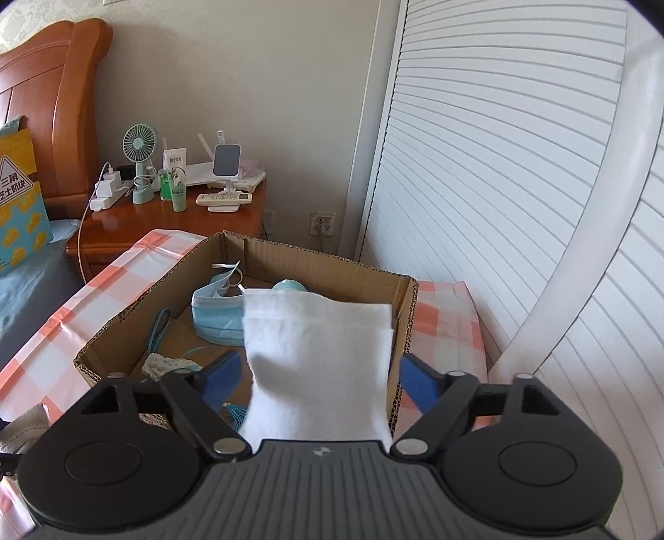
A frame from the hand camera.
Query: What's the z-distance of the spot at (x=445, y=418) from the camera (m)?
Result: 0.065 meters
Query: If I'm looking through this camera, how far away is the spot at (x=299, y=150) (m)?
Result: 0.903 meters
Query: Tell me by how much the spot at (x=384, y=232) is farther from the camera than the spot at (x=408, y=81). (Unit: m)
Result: 0.211 meters
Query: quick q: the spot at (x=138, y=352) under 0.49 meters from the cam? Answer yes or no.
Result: yes
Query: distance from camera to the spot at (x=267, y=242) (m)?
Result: 0.373 meters
